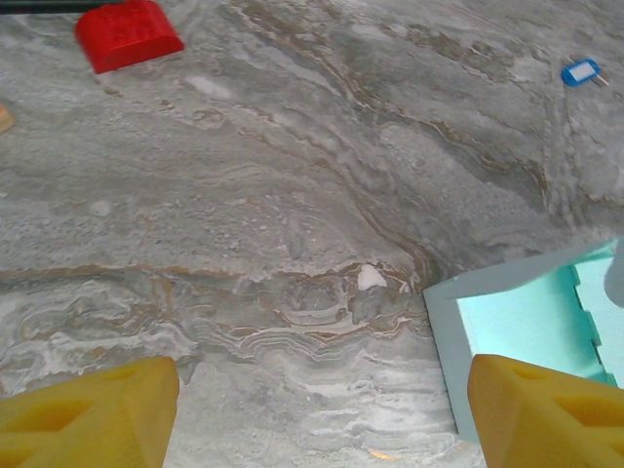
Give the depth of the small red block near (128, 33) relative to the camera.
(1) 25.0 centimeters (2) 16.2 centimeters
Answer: (1) 25.0 centimeters
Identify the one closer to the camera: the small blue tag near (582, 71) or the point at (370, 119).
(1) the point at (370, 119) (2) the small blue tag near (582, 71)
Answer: (1) the point at (370, 119)
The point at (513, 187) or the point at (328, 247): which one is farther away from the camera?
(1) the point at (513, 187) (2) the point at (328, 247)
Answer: (1) the point at (513, 187)
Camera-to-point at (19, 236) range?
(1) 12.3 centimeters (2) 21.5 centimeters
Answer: (2) 21.5 centimeters
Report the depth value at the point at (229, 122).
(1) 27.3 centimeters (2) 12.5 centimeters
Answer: (1) 27.3 centimeters
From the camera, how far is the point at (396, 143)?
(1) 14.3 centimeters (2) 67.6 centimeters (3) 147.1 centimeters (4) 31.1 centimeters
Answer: (4) 31.1 centimeters
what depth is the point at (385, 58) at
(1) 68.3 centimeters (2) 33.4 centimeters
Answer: (2) 33.4 centimeters
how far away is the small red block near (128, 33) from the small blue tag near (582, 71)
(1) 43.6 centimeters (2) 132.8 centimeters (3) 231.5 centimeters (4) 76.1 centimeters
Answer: (1) 43.6 centimeters
